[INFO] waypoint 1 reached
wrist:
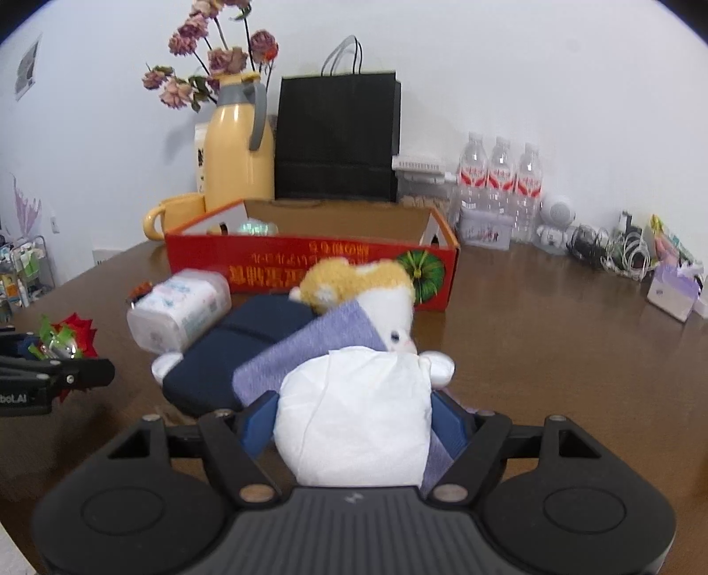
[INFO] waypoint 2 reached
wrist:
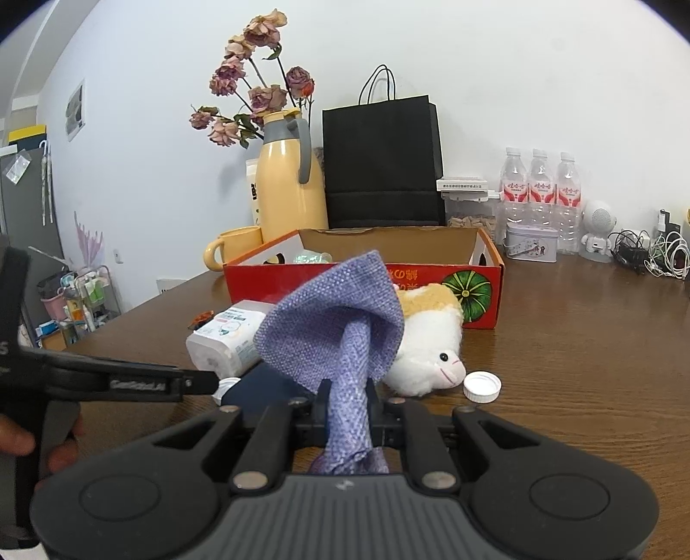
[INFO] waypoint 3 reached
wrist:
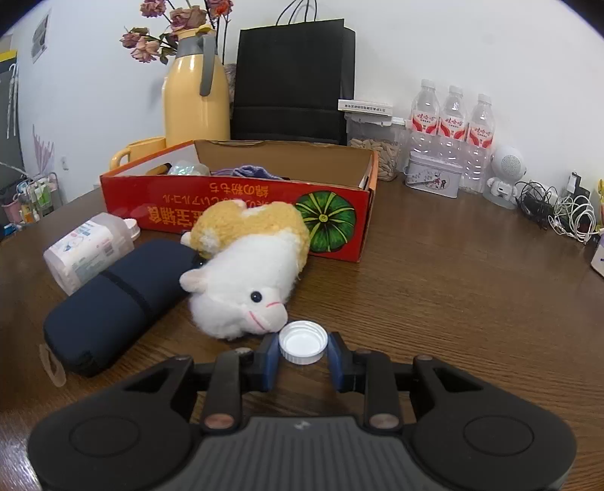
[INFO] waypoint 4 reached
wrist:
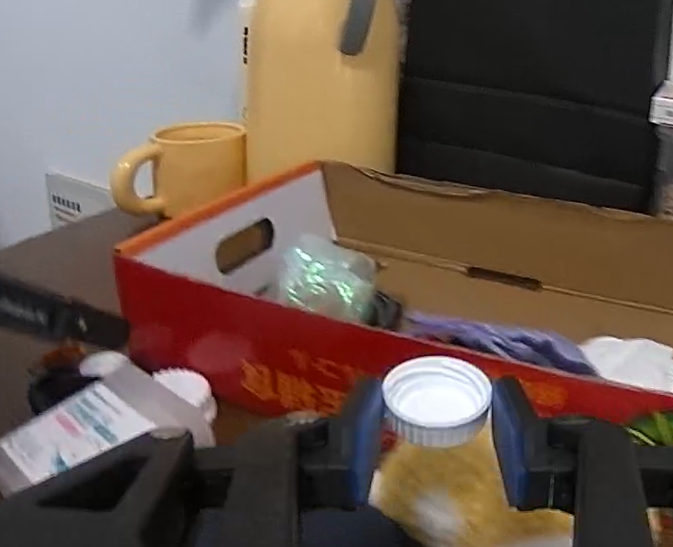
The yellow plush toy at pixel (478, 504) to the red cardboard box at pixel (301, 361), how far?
~0.112 m
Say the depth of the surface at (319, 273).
~0.349 m
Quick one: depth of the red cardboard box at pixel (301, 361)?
~0.284 m
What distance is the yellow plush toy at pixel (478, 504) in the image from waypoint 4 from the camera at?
~0.200 m
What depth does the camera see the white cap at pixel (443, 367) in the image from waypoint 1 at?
~0.241 m
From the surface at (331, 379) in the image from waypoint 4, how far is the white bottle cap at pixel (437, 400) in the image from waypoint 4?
~0.153 m
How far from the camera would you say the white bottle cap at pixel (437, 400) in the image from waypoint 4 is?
~0.131 m
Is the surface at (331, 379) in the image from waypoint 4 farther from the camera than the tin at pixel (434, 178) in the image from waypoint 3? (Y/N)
N
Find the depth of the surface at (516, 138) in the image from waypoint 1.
~0.590 m
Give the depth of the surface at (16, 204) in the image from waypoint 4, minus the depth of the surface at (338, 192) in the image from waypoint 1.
0.854 m
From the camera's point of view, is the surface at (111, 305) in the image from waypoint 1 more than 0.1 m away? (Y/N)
Y
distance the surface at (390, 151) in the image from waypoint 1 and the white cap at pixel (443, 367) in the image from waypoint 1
~0.488 m
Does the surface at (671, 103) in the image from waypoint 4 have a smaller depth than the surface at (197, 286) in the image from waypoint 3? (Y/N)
N
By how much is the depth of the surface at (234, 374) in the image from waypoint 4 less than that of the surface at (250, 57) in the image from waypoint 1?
0.165 m
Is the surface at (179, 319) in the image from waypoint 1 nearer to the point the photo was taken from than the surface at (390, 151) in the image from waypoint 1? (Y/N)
Y
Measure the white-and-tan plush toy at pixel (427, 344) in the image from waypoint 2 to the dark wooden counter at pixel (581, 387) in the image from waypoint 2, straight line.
~0.148 m
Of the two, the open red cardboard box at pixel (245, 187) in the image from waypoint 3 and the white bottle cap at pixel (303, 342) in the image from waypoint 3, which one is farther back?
The open red cardboard box
